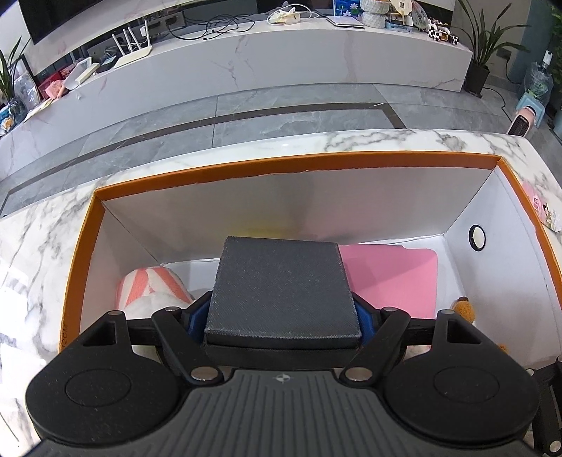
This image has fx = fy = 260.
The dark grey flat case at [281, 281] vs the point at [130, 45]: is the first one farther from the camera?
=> no
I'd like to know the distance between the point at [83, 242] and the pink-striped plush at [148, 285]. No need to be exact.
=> roughly 5 cm
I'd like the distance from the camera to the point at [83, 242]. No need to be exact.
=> roughly 13 cm
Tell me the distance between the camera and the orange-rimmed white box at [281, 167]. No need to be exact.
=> roughly 14 cm
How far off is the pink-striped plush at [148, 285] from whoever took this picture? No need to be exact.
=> roughly 14 cm
